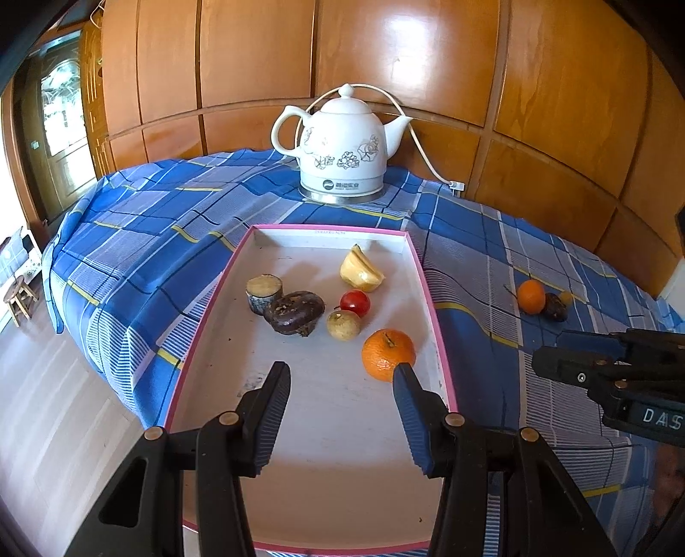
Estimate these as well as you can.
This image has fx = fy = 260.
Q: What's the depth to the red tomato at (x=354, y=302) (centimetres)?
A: I'd say 22.6 centimetres.
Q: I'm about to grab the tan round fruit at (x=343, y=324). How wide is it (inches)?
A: It's about 1.1 inches across.
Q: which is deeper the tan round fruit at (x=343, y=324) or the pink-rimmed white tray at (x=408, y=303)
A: I'd go with the pink-rimmed white tray.
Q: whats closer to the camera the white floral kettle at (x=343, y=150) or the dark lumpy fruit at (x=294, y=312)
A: The dark lumpy fruit is nearer.
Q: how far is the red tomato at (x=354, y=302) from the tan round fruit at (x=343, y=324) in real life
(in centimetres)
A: Just about 2.9 centimetres.
